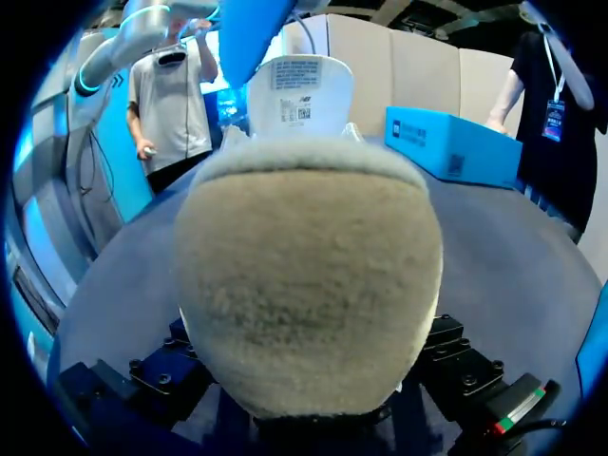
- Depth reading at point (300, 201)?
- 0.043 metres from the camera.
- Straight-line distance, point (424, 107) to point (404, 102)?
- I get 0.236 metres.
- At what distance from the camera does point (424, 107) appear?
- 1.553 metres, roughly.
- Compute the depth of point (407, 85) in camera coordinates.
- The camera is 1.439 metres from point (407, 85).
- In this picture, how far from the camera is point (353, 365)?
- Somewhere near 0.045 metres.
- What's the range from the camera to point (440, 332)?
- Roughly 0.060 metres.
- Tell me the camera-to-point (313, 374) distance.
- I'd estimate 0.043 metres.
